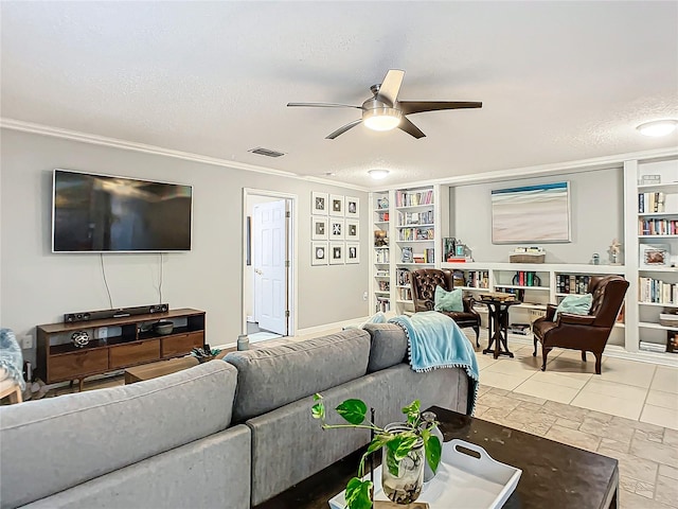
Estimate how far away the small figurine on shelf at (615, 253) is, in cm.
493.0
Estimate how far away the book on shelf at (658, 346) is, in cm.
457.0
